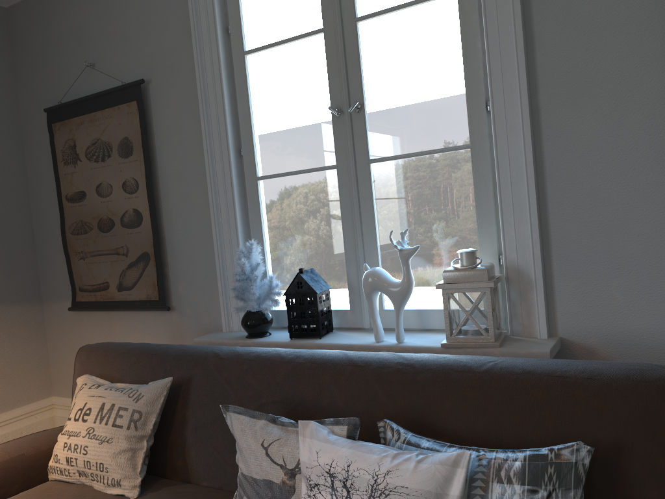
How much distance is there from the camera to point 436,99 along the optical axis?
2.14m

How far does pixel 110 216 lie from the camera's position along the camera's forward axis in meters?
2.99

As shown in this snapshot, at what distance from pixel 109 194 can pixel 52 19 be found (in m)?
1.06

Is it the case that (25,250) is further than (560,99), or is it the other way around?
(25,250)

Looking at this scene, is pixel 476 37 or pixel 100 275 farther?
pixel 100 275

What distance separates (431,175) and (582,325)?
0.75m

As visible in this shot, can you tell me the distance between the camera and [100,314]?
316 centimetres

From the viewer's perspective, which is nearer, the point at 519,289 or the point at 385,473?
the point at 385,473

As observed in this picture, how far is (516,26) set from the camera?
6.20ft

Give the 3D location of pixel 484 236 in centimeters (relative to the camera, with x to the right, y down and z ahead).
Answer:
(55, -3, 208)

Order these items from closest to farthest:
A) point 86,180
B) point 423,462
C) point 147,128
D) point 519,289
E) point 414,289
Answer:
point 423,462, point 519,289, point 414,289, point 147,128, point 86,180

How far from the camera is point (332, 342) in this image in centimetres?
220

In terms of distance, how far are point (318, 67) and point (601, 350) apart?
4.97 feet

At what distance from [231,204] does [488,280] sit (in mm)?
1242

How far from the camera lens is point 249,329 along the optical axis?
2.42 meters

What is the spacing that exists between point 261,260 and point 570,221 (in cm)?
122

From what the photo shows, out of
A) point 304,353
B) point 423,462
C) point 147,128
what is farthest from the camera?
point 147,128

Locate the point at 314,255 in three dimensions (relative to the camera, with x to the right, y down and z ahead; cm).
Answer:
(-8, 4, 247)

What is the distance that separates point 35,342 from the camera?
338 cm

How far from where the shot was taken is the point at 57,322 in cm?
337

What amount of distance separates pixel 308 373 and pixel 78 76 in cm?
225

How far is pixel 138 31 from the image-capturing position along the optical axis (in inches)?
111

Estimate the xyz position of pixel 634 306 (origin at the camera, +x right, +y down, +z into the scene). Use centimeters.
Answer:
(96, 19, 182)
